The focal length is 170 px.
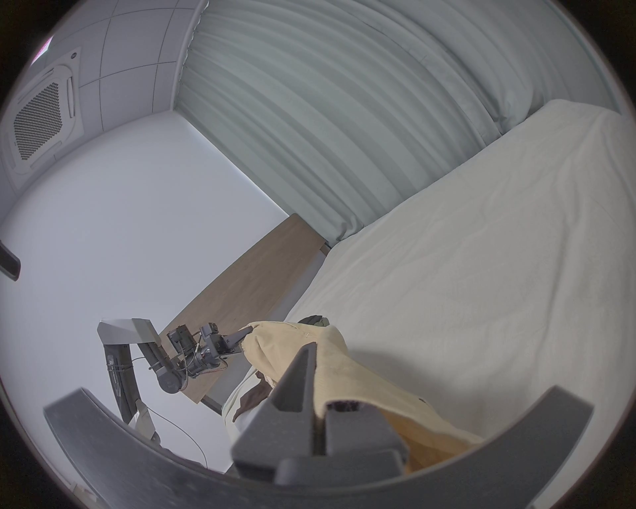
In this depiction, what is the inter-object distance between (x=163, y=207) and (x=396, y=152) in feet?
5.402

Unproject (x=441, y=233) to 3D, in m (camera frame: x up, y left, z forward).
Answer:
(0.070, -0.404, 0.485)

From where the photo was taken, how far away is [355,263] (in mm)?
877

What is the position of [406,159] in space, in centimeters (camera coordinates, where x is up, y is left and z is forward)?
(57.2, -53.6, 88.3)

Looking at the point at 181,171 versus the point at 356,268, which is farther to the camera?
the point at 181,171

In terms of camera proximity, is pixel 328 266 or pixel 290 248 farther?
pixel 290 248

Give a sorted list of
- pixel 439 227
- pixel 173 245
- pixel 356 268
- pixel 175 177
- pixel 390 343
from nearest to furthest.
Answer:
1. pixel 390 343
2. pixel 439 227
3. pixel 356 268
4. pixel 173 245
5. pixel 175 177

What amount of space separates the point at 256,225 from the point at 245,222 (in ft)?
0.310

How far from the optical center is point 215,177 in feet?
4.308

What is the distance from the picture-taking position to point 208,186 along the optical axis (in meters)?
1.255

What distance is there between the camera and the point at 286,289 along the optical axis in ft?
3.907

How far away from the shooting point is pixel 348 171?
43.49 inches

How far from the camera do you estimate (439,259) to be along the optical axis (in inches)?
16.36

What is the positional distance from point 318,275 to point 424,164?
0.994 m

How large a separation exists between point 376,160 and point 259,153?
3.065 feet

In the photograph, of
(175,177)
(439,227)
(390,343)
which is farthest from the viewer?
(175,177)

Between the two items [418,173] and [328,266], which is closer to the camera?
[418,173]

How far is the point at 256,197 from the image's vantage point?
147.7cm

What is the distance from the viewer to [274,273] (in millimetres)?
1189

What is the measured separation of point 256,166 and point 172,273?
42.14 inches

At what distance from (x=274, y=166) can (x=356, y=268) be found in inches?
41.98

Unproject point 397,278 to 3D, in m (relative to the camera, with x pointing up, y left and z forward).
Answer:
(-0.073, -0.254, 0.511)

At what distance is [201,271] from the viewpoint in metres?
0.996
